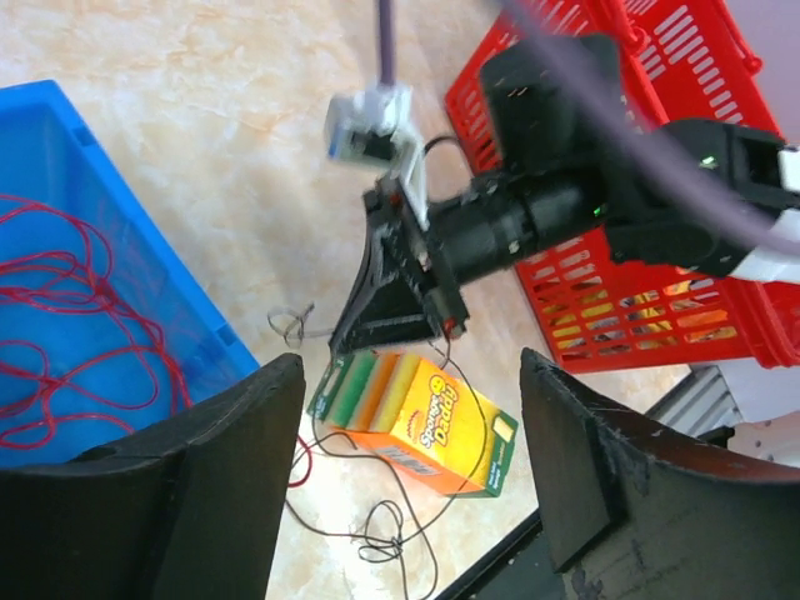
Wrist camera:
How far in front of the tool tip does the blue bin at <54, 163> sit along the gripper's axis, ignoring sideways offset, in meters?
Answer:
The approach-axis offset between the TCP and the blue bin at <54, 163> is 0.172 metres.
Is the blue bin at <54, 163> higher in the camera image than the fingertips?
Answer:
Yes.
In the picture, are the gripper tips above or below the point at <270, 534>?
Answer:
In the picture, the gripper tips are above the point at <270, 534>.
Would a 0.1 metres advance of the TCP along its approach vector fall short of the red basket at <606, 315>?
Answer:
Yes.
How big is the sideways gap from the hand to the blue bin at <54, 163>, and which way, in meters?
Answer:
The arm's lateral step to align the jaws with the blue bin at <54, 163> is 0.219 metres to the left.
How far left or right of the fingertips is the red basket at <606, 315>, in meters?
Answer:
Measured left/right from the fingertips, the red basket at <606, 315> sits 0.203 metres to the right.
